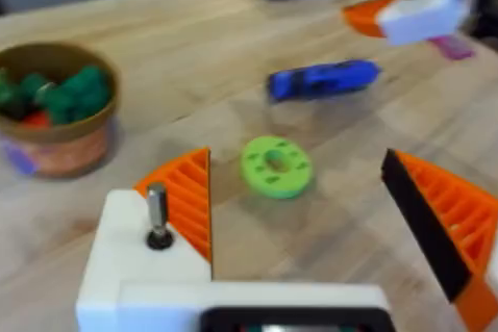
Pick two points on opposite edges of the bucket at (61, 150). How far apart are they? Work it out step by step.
True size ≈ 14.8 cm
Opposite edges: (45, 43), (45, 176)
Apparent size = 176 - 43 = 133 px
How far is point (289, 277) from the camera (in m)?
0.401
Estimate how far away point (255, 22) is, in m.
0.731
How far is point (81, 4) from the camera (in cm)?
66.1
